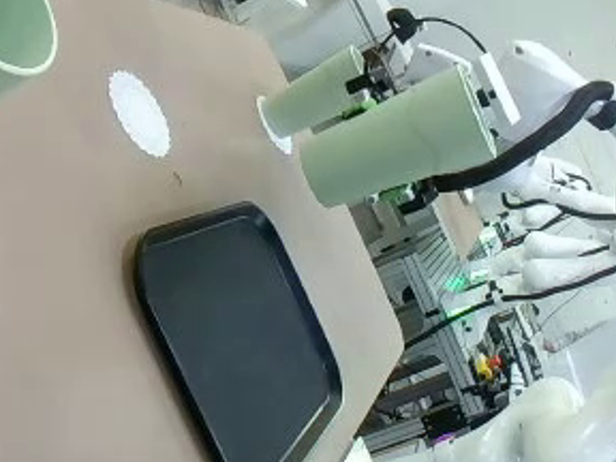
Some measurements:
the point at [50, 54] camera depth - 325 mm.
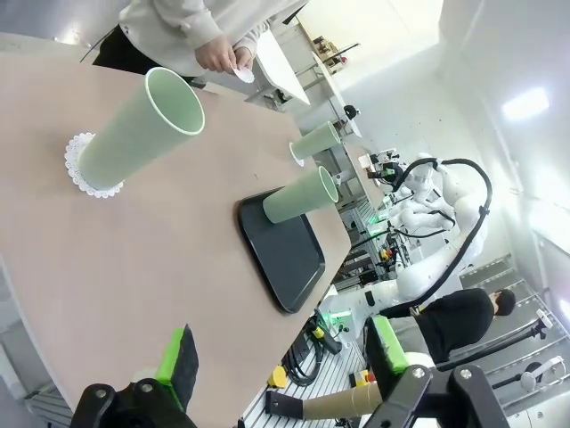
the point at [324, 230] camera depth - 1080 mm.
